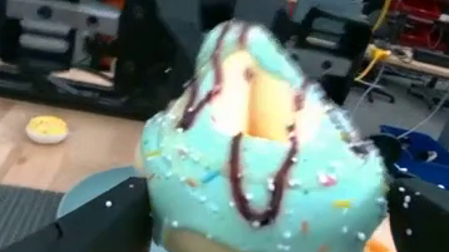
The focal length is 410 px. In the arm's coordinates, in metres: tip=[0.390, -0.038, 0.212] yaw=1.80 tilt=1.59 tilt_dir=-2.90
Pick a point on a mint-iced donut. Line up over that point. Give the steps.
Mint-iced donut: at (264, 171)
Going straight down, the gripper lands at: (272, 187)
Offset right in the image ≈ -0.007 m
Offset up in the image ≈ -0.017 m (measured in the arm's xy plane; from this camera angle, the point appears above the landing spot)
Image right, in the arm's axes = (cos(yaw), sin(yaw)) = (cos(1.80), sin(1.80)) = (-0.227, 0.974)
Image up, in the arm's axes = (-sin(yaw), cos(yaw)) = (-0.974, -0.227)
Move = offset right · image right + offset up · image up = -0.007 · (-0.227, 0.974) + (-0.017) · (-0.974, -0.227) = (0.018, -0.003) m
Target = tip + move = (0.390, -0.038) + (0.018, -0.003) = (0.408, -0.041) m
Length of the move = √(0.018² + (-0.003)²) = 0.018 m
Already lined up (within 0.02 m)? 0.018 < 0.02, so yes
